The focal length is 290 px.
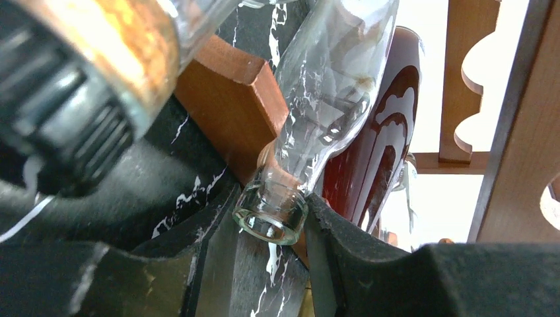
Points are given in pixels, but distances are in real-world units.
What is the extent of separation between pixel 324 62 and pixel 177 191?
0.104 m

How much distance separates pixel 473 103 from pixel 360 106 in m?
0.221

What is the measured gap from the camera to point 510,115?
0.082 meters

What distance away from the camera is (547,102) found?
7.4cm

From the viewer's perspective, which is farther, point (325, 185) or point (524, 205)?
point (325, 185)

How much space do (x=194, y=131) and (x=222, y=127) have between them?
1.8cm

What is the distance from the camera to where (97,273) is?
36 mm

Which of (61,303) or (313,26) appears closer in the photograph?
(61,303)

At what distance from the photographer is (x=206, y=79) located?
10.0cm

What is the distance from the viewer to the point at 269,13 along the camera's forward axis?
0.201m

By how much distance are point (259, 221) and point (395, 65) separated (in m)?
0.225

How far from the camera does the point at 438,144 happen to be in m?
0.385

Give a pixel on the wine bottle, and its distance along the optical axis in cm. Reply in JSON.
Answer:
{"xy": [330, 98], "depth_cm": 15.5}

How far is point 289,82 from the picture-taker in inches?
5.94

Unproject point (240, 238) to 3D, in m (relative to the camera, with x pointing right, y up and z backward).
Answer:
(-0.019, -0.044, -0.163)

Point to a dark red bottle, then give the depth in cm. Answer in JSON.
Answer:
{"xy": [389, 132], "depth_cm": 24.7}

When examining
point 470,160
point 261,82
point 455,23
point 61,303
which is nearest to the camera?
point 61,303

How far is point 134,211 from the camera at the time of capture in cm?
10.3

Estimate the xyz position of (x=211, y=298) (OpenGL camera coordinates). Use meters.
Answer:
(-0.019, -0.041, -0.085)
